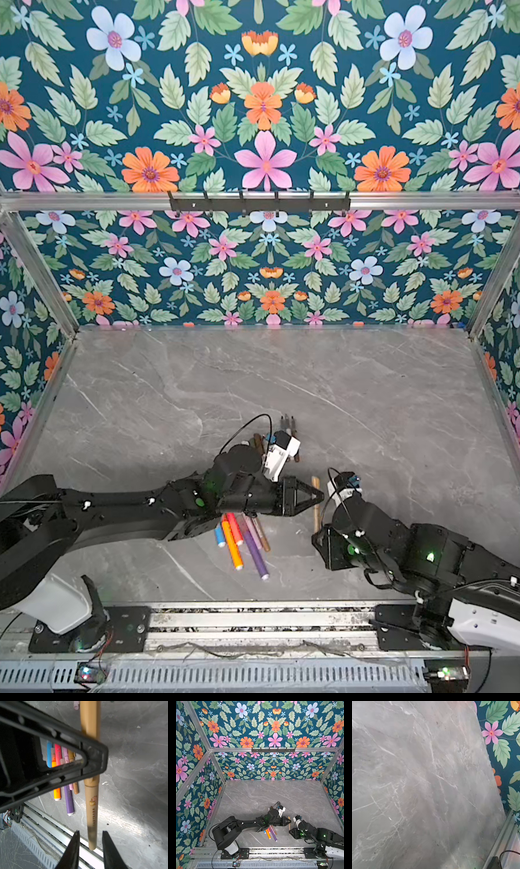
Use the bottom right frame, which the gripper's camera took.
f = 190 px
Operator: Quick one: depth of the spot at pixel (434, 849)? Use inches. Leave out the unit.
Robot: 10.5
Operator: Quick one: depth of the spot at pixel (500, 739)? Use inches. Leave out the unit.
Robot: 21.7
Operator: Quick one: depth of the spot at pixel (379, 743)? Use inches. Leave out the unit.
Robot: 9.4
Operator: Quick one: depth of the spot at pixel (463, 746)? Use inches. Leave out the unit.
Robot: 16.0
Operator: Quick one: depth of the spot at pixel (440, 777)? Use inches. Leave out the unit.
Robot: 12.5
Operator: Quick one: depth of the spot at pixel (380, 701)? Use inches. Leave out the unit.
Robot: 10.1
